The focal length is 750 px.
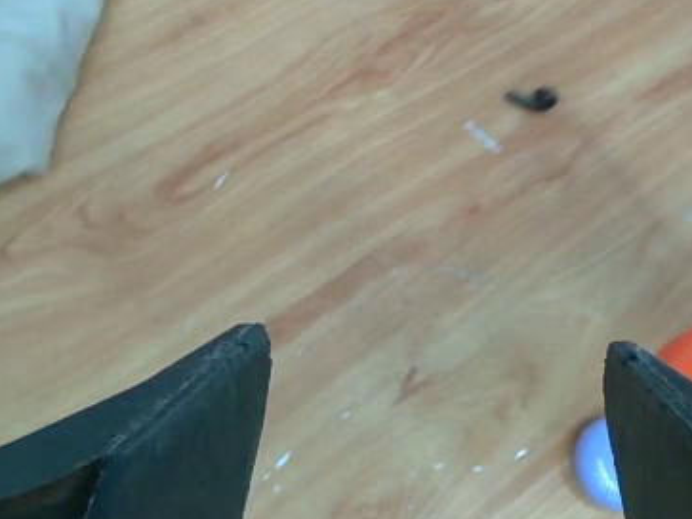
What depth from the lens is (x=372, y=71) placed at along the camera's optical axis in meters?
0.451

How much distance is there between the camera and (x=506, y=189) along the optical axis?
0.440 metres

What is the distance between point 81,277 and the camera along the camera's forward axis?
387 millimetres

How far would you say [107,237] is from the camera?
0.395 metres

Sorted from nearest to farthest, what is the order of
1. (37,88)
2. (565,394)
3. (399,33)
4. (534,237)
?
(37,88) → (565,394) → (534,237) → (399,33)

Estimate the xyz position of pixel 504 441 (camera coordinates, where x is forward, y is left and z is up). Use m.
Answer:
(0.392, -0.085, -0.097)

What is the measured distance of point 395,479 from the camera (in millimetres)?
378

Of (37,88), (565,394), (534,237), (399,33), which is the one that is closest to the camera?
(37,88)

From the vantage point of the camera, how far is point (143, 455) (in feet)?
0.305

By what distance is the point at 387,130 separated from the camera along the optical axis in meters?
0.440

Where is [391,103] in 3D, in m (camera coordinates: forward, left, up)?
(0.445, -0.028, 0.093)

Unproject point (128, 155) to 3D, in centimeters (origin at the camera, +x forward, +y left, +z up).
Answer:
(41.1, 11.4, 5.5)

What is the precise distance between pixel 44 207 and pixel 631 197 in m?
0.336

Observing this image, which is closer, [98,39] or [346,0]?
[98,39]

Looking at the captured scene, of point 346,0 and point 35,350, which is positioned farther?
point 346,0

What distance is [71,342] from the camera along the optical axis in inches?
14.83

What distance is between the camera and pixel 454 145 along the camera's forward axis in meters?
0.443

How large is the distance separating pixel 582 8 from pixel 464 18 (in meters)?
0.089

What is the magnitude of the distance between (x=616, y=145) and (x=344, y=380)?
23.2cm

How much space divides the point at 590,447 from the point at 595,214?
144mm

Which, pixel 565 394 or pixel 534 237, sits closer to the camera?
pixel 565 394

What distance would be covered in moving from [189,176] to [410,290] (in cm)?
13.4

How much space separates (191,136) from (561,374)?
0.244 meters
